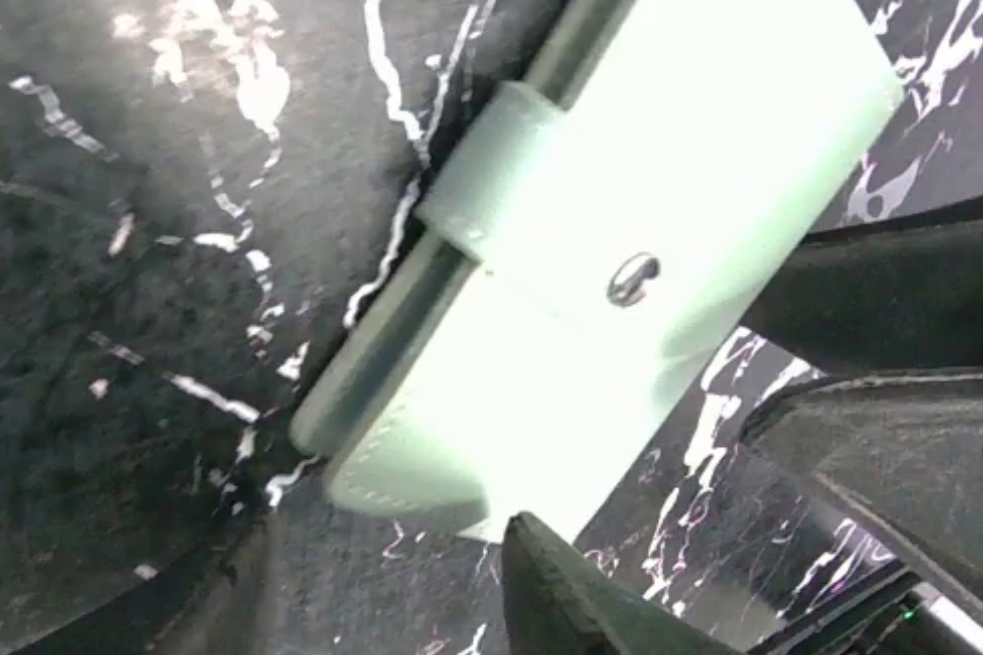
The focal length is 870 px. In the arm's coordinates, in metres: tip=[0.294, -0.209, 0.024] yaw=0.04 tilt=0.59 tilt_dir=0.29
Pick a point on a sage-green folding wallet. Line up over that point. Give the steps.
Sage-green folding wallet: pixel (607, 230)
Spot straight below the gripper: (383, 523)
Gap right in the image ≈ 0.035 m
Gap up in the image ≈ 0.049 m
Image right, in the arm's axes = (cos(yaw), sin(yaw)) = (cos(0.04), sin(0.04)) = (0.999, 0.040)
Image up, in the arm's axes = (-sin(yaw), cos(yaw)) = (-0.040, 0.999)
Move = gap right * image right + gap up * image up = 0.035 * (0.999, 0.040) + 0.049 * (-0.040, 0.999) = (0.033, 0.050) m
New position = tip + move = (0.294, -0.209) + (0.033, 0.050) = (0.327, -0.159) m
Length of the move = sqrt(0.033^2 + 0.050^2) = 0.060 m
Lined up to begin with (within 0.02 m)? 0.060 >= 0.02, so no
